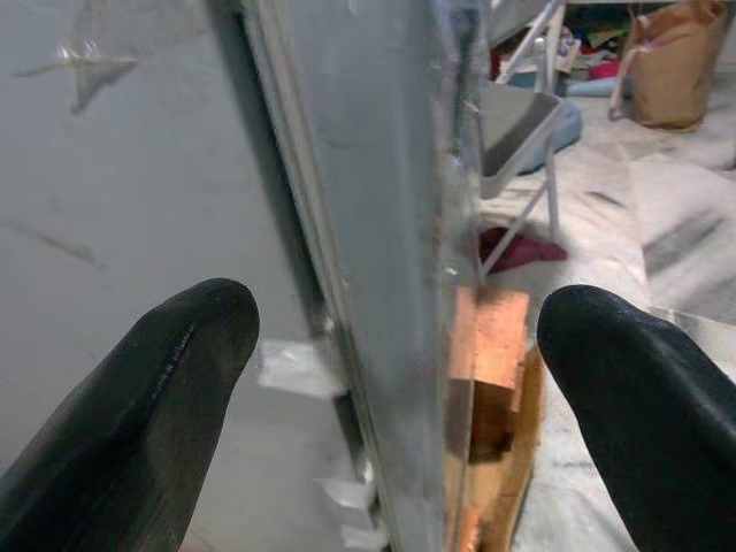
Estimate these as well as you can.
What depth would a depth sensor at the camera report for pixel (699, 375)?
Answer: Looks like 6.3 centimetres.
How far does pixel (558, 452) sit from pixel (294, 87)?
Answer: About 88.0 centimetres apart.
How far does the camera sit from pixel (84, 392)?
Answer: Pixel (84, 392) sits about 6.2 centimetres away.
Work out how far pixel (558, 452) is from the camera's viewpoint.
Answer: Somewhere near 83.2 centimetres.
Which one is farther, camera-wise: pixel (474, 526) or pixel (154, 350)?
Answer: It would be pixel (474, 526).
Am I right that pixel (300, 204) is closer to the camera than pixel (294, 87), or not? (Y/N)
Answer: N.
